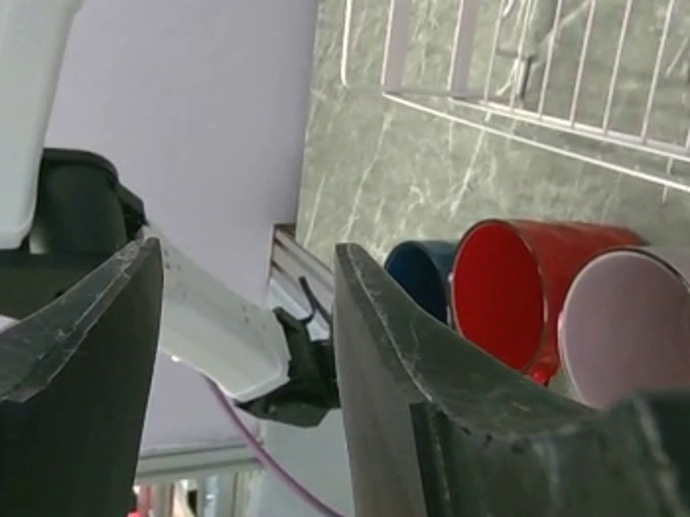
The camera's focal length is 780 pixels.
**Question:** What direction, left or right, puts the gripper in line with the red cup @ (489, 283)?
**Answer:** right

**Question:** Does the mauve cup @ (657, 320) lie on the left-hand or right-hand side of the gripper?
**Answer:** right

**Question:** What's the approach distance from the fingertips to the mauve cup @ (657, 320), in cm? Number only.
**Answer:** 10.7

